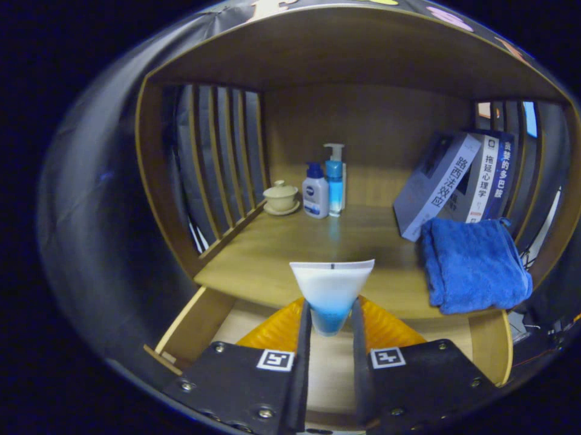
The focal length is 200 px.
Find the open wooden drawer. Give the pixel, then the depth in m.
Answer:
(194, 326), 0.259 m

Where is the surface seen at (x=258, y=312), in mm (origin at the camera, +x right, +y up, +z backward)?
(-75, -220, -365)

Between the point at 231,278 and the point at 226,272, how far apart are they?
1.9 centimetres

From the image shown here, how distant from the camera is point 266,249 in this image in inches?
14.18

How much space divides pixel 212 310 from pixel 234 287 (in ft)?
0.324

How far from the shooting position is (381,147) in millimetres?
398

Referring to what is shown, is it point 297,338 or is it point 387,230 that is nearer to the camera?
point 297,338

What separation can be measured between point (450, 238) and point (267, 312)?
1.206 feet

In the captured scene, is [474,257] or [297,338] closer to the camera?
[297,338]

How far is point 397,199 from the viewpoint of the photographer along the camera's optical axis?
0.441 meters

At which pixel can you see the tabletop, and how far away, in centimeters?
[315, 248], 34.9 centimeters

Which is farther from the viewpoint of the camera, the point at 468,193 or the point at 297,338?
the point at 468,193

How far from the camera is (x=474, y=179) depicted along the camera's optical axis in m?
0.219

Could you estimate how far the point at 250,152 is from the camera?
0.465 m

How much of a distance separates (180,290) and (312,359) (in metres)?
0.689

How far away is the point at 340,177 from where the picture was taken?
1.355 feet

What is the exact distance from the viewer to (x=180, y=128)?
539 millimetres

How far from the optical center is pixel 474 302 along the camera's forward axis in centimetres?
13.7

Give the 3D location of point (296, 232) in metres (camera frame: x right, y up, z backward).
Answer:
(0.011, -0.036, -0.404)
